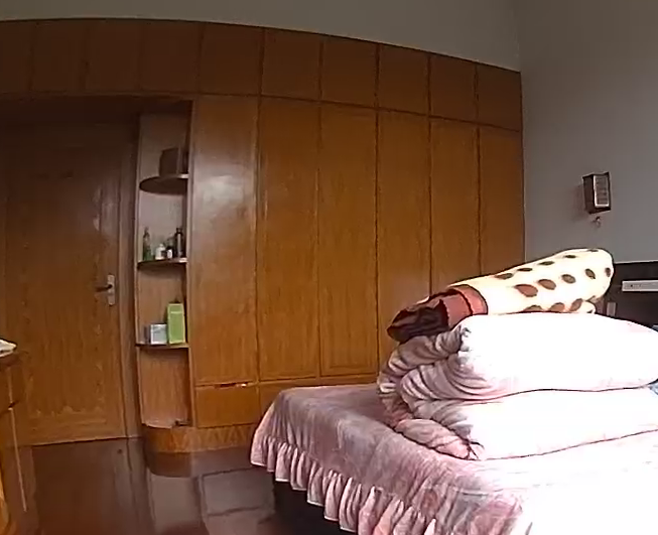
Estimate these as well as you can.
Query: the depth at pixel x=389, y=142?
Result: Around 394.2 centimetres
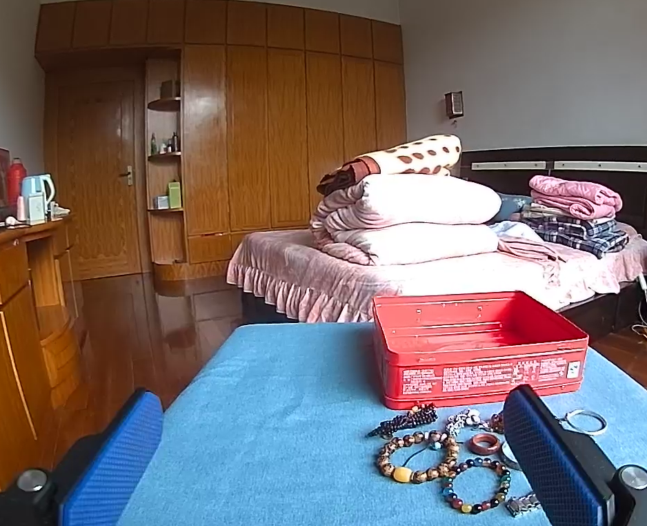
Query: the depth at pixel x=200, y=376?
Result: Around 53.6 centimetres
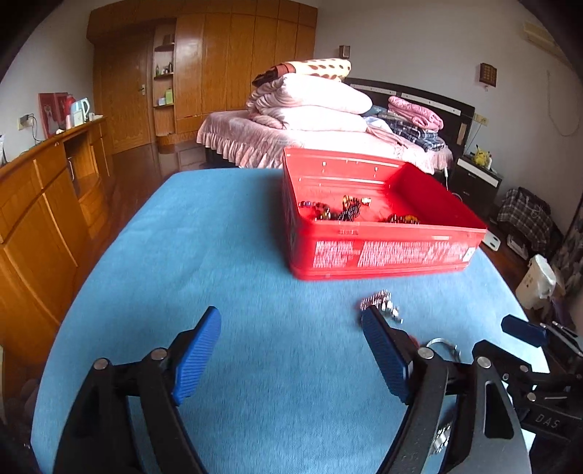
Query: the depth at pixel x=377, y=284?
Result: Around 21.8 centimetres
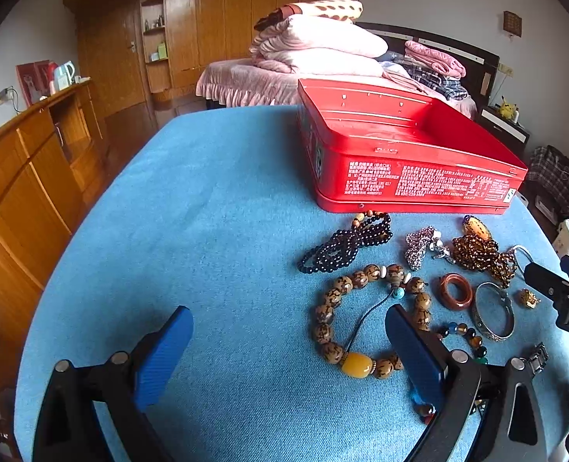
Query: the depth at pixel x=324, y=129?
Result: Around 16.0 centimetres
